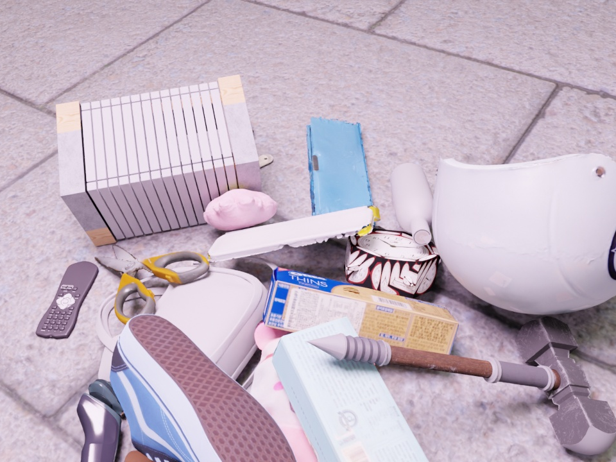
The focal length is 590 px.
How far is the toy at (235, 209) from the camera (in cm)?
77.6
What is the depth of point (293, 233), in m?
0.727
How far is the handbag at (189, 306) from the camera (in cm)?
71.5
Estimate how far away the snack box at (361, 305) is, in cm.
65.1
